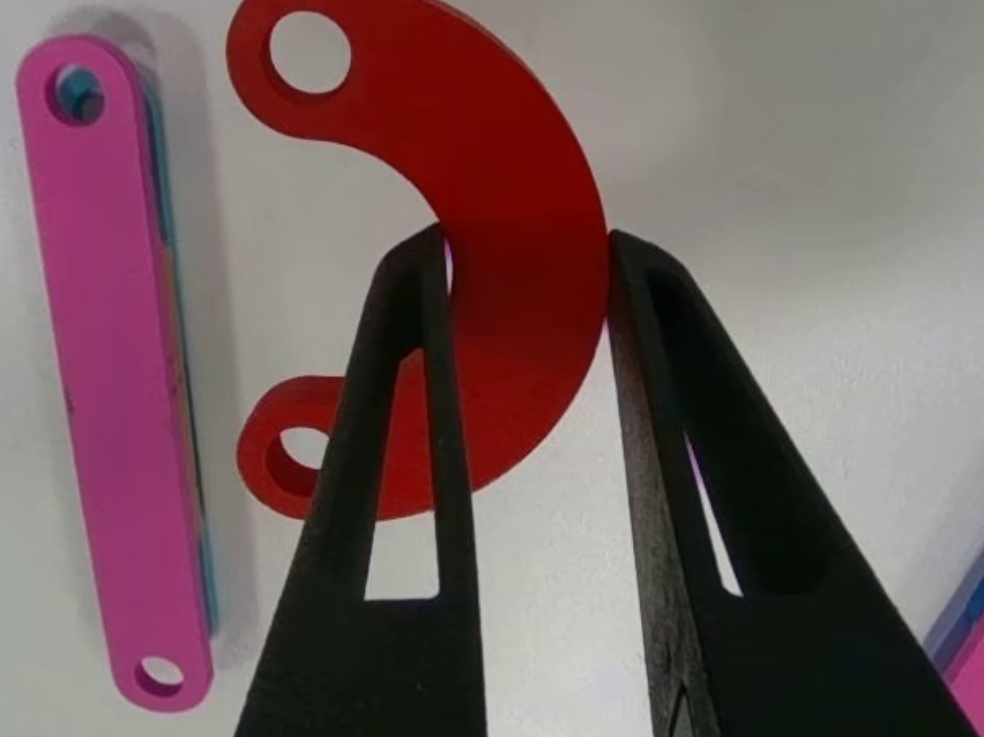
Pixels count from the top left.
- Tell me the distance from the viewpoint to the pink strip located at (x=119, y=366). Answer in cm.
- around 18.0 cm
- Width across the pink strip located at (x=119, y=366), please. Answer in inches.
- around 0.9 in
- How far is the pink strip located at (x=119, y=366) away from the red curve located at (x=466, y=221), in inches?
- around 3.3 in
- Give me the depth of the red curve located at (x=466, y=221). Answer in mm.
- around 123 mm
